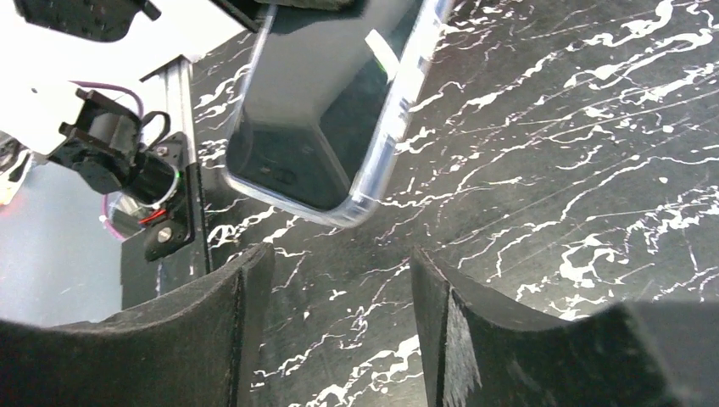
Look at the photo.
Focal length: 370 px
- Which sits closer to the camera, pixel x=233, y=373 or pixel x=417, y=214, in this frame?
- pixel x=233, y=373
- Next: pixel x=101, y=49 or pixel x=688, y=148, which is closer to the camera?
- pixel x=688, y=148
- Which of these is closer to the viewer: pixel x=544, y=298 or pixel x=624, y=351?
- pixel x=624, y=351
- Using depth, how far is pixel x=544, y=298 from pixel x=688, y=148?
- 165 millimeters
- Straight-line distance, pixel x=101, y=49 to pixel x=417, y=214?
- 607 millimeters
